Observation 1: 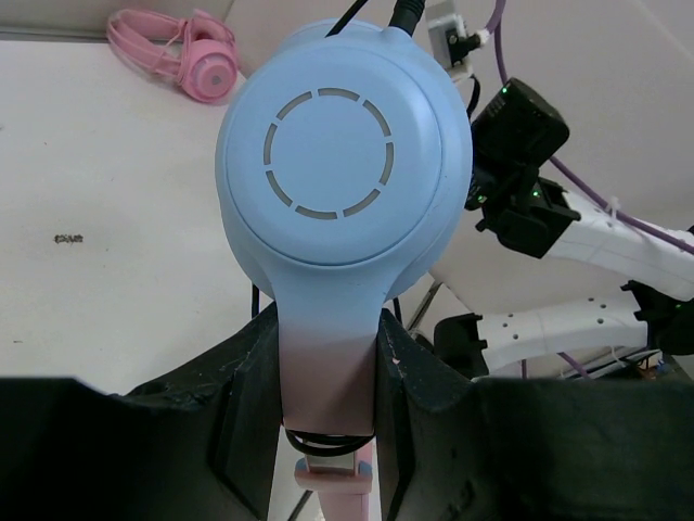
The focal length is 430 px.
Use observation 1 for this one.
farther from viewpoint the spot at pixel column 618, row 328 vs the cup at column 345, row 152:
the spot at pixel column 618, row 328
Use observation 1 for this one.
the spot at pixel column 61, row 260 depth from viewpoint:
0.448 metres
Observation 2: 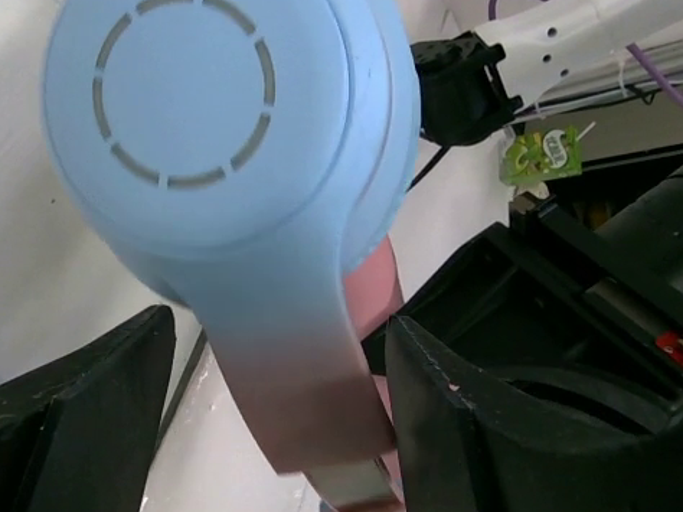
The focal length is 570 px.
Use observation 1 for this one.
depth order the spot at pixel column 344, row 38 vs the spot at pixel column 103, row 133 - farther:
the spot at pixel column 103, row 133
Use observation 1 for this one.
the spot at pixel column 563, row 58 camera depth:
0.658 metres
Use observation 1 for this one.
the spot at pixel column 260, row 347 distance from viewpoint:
0.103 metres
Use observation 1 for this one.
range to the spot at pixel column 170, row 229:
0.561 metres
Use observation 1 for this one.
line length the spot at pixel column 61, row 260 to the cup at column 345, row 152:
0.457 metres
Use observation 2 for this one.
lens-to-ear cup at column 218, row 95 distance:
0.098 metres
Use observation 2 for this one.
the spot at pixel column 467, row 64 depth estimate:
0.443 metres
